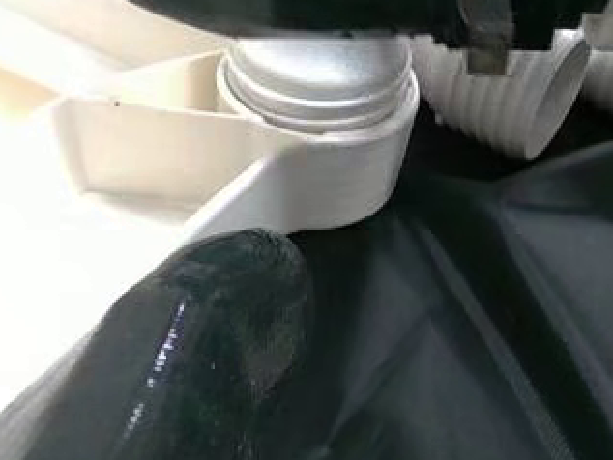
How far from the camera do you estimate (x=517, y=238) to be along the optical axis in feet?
0.658

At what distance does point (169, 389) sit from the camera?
0.067 meters

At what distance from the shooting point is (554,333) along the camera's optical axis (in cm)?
18.1

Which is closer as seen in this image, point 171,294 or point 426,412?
point 171,294

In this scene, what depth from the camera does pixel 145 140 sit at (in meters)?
0.180

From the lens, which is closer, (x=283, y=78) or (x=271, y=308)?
(x=271, y=308)

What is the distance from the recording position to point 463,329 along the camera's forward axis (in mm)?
181

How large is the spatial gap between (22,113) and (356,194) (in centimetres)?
8.7

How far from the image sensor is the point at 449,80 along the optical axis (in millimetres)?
228

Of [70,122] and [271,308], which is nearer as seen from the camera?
[271,308]

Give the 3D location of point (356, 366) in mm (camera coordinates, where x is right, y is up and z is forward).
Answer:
(11, -30, 172)

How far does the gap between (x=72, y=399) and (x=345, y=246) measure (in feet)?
0.438

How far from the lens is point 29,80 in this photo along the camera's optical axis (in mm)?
210

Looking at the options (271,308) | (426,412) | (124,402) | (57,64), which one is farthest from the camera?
(57,64)

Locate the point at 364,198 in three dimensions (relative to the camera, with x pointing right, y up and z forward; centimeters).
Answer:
(1.5, 0.8, 19.5)

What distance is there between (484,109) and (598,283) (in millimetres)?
64

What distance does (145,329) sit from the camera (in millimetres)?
72

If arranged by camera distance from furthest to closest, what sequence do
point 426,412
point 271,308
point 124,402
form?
1. point 426,412
2. point 271,308
3. point 124,402

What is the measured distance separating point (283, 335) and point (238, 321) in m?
0.014

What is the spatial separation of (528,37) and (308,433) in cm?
9.2

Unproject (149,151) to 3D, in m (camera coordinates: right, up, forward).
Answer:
(-0.034, 0.018, 0.182)

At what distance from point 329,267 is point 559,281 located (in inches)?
2.29

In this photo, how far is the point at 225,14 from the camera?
0.154 meters
